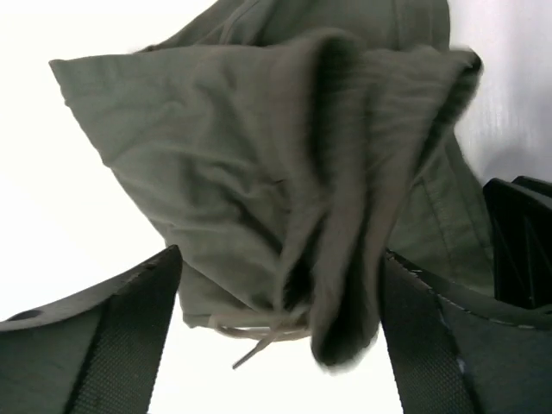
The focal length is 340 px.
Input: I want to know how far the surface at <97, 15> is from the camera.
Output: It's about 11.4in away.
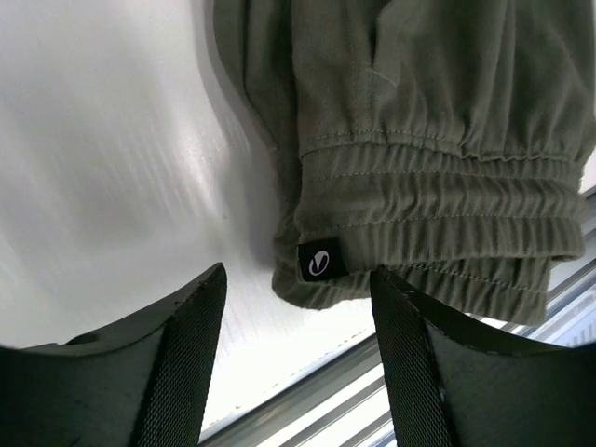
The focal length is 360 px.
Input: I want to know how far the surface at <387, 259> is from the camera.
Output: It's about 5.8in away.
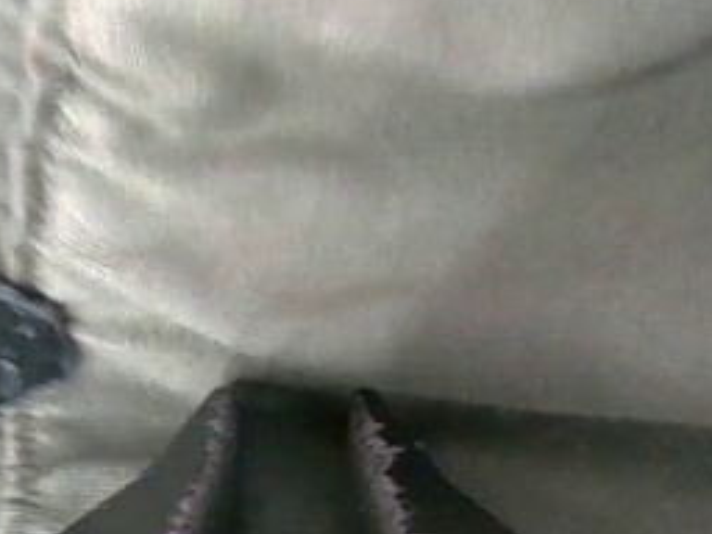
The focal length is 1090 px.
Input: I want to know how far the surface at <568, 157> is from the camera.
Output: It's about 5.1in away.
